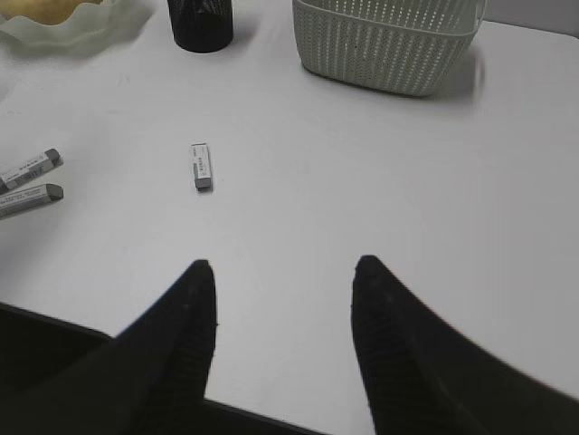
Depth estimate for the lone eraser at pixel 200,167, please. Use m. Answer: Roughly 0.413 m from the viewpoint.
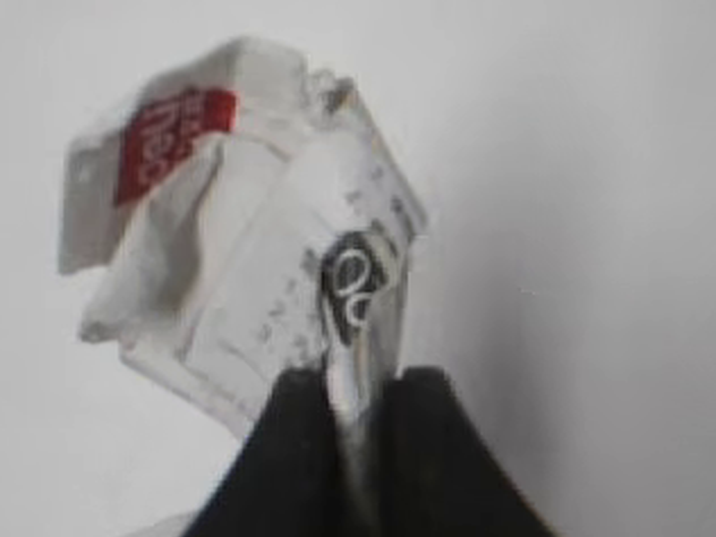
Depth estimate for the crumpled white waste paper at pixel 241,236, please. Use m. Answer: Roughly 0.137 m from the viewpoint.
